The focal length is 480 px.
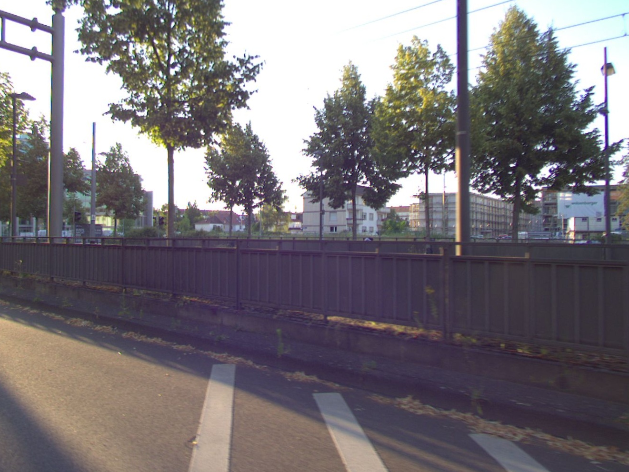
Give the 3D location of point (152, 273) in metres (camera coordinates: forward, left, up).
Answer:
(7.50, 2.64, -0.59)

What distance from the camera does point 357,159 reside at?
30953mm

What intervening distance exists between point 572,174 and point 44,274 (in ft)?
81.8

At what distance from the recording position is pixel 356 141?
30163 mm

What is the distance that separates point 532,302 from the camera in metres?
4.42

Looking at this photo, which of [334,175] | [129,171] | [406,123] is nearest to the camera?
[406,123]

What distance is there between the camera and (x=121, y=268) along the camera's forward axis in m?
8.11

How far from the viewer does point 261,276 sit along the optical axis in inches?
245

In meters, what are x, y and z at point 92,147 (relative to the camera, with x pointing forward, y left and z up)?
(30.18, 14.91, 5.78)

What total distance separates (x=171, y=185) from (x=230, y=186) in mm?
15755

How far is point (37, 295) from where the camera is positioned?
378 inches

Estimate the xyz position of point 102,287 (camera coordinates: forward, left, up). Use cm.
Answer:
(890, 416, -100)

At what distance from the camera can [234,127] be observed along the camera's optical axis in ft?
25.8

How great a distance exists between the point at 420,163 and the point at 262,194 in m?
21.4

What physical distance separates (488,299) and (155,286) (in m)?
5.08

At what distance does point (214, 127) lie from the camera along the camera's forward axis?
779 centimetres

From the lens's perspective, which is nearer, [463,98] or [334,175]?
[463,98]

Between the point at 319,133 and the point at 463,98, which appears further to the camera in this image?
the point at 319,133

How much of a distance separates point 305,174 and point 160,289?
26.5 m

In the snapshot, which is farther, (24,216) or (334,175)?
(24,216)

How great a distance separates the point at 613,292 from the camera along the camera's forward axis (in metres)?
4.10

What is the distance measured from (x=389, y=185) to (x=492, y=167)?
7290mm

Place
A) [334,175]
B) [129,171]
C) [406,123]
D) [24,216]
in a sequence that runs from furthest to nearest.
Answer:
[24,216] → [129,171] → [334,175] → [406,123]
